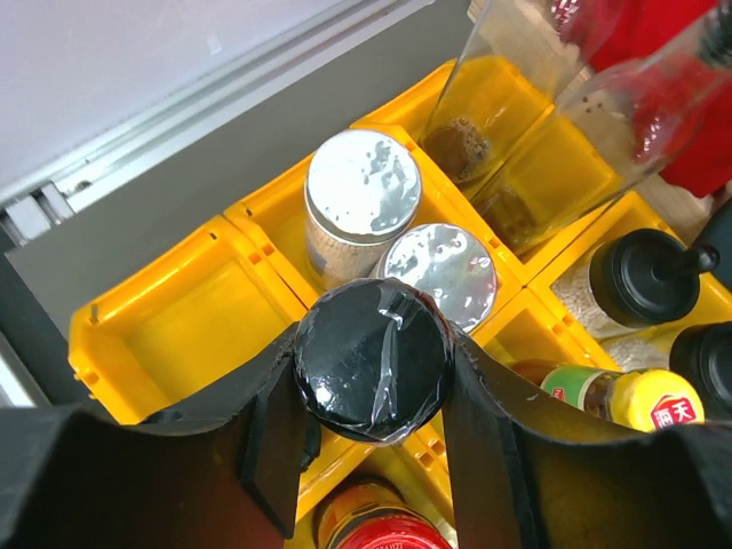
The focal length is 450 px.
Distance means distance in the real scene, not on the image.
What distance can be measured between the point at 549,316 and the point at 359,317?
219 mm

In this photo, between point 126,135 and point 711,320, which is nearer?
point 711,320

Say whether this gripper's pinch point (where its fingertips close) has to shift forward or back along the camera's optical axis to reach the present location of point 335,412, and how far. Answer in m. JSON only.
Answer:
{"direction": "back", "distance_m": 0.042}

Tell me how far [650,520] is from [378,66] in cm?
43.5

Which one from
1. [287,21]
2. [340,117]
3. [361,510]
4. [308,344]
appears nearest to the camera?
[308,344]

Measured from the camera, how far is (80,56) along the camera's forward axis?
0.341m

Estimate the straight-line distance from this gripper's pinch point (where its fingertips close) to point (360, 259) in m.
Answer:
0.104

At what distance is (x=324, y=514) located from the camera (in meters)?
0.270

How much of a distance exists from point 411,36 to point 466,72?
0.188 m

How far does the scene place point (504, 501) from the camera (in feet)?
0.227

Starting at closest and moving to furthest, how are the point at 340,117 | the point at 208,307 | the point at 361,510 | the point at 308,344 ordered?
the point at 308,344, the point at 361,510, the point at 208,307, the point at 340,117

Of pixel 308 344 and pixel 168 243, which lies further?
pixel 168 243

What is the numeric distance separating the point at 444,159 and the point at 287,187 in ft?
0.404

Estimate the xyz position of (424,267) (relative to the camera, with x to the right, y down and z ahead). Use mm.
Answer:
(25, -4, 212)

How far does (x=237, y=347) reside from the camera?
1.093 ft

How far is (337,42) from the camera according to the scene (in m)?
0.432

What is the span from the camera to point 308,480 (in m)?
0.249

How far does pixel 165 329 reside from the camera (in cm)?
32.8

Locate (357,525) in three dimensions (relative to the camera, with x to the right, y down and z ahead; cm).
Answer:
(-0.7, 11.6, 20.5)

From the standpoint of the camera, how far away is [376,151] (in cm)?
22.2

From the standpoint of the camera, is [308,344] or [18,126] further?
[18,126]

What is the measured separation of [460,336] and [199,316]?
0.851 ft

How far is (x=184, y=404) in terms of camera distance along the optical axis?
83 millimetres

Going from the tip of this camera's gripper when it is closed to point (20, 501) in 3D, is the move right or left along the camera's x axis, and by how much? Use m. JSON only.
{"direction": "left", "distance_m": 0.027}

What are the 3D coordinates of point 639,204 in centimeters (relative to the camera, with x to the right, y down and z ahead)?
(19.9, -5.3, 32.8)

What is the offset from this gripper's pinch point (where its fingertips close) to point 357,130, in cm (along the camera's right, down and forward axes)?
(-0.8, -9.0, 7.2)

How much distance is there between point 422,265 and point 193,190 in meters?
0.236
